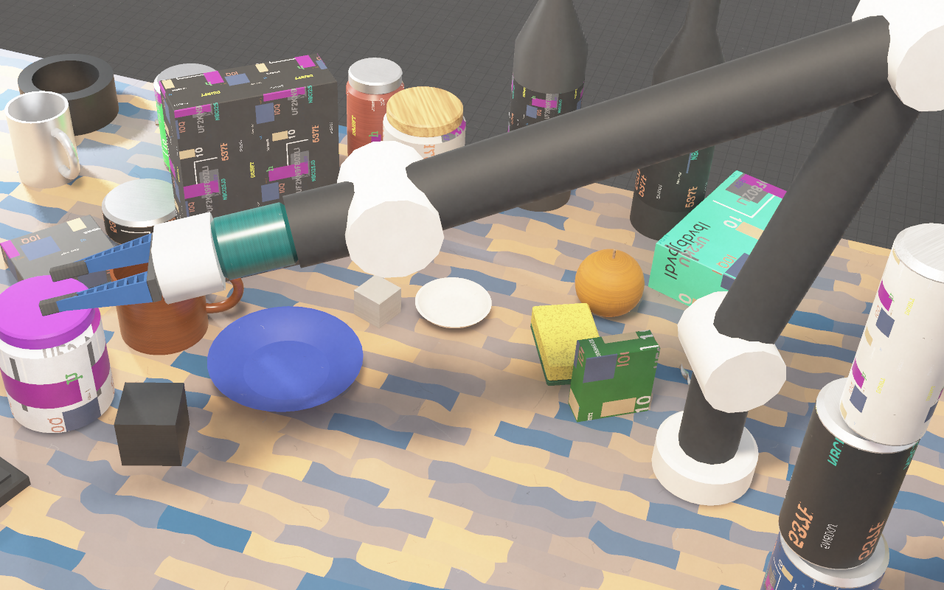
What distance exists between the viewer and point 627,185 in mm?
2958

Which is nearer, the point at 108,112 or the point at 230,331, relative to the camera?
the point at 230,331

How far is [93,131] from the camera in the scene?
1.443 metres

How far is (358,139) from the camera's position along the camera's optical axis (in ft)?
4.537

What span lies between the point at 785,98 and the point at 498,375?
0.441 m

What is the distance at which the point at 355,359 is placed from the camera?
1.143 meters

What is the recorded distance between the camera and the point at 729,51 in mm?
3491

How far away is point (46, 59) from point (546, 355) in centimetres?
74.2

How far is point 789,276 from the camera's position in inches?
36.03

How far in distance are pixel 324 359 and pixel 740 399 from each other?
1.301 feet

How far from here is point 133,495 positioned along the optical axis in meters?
1.029

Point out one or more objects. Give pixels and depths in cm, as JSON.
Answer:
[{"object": "sponge", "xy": [560, 338], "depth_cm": 116.5}, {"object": "block", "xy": [152, 424], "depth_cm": 102.3}]

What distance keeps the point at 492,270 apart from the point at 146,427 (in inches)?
16.21

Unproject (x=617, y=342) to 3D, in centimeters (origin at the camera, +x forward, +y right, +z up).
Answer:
(108.6, 12.8, -4.2)

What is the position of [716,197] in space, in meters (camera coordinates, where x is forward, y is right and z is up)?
(1.302, 0.258, 0.103)

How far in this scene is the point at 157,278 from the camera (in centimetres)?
80.9

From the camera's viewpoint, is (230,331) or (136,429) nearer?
(136,429)

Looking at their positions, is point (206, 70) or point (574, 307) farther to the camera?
point (206, 70)
